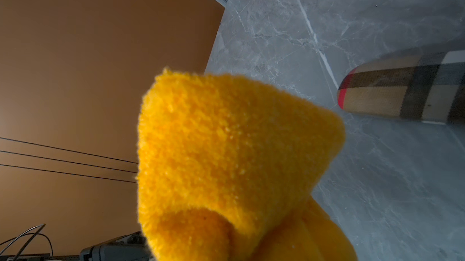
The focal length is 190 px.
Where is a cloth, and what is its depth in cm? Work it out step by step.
Location: (432, 87)
Endpoints: (412, 56), (412, 119)
Span in pixels = 119 - 56 = 63 px
Actual span ≈ 6.1 cm
Distance from the camera = focal length × actual span / span in pixels = 190 × 6.1 / 63 = 18.4 cm
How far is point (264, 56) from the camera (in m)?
0.437
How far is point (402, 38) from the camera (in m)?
0.237
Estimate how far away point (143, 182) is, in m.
0.066
